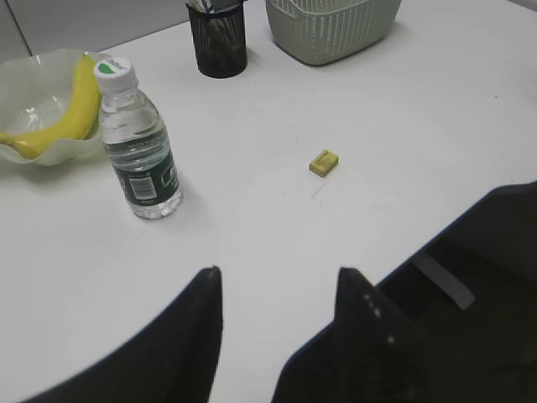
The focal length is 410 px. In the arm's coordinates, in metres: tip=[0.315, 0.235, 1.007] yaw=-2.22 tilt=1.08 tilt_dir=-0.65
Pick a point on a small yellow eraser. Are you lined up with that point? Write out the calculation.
Small yellow eraser: pixel (325, 161)
Going straight down, the gripper lands: below the picture
Error right in the picture: about 0.062 m
Error up in the picture: about 0.287 m
Picture right, in the arm's axes = (cos(yaw), sin(yaw)) = (cos(-2.22), sin(-2.22)) = (-0.605, -0.797)
Picture up, in the arm's axes = (-sin(yaw), cos(yaw)) = (0.797, -0.605)
Move = error right * picture right + error up * picture up = 0.062 * (-0.605, -0.797) + 0.287 * (0.797, -0.605) = (0.191, -0.223) m
Target = tip + move = (0.315, 0.235) + (0.191, -0.223) = (0.506, 0.012) m
Length of the move = sqrt(0.191^2 + (-0.223)^2) = 0.294 m
Lined up (within 0.02 m)? 0.294 >= 0.02, so no
